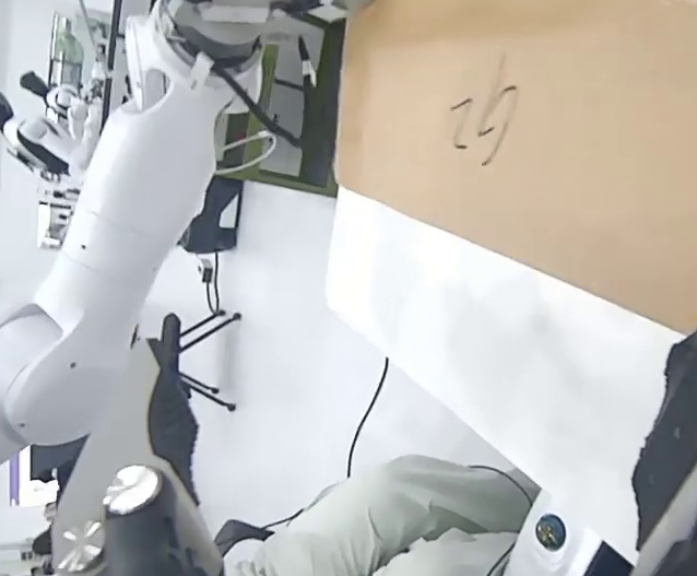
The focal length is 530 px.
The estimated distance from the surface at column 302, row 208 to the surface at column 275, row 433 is 117.2 centimeters.
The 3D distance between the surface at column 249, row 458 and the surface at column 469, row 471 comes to 244.0 centimeters.
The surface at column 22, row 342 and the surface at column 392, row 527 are 61.4 centimeters apart.
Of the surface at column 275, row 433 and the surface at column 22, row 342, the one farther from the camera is the surface at column 275, row 433.
